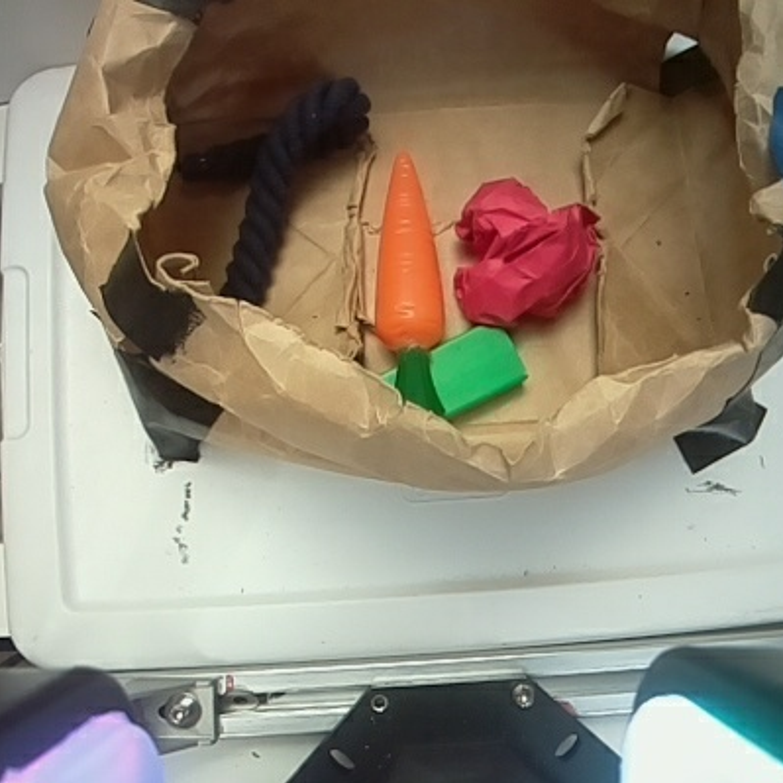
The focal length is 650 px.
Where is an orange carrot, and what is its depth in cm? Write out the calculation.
Location: (407, 303)
Edge pixels: (379, 253), (436, 253)
Apparent size = 436 - 379 = 57 px
True size ≈ 2.3 cm
Distance from the camera = focal length · true size / apparent size = 650 · 2.3 / 57 = 26.2 cm
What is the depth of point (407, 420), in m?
0.153
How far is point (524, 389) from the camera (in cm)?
27.2
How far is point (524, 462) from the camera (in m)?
0.159
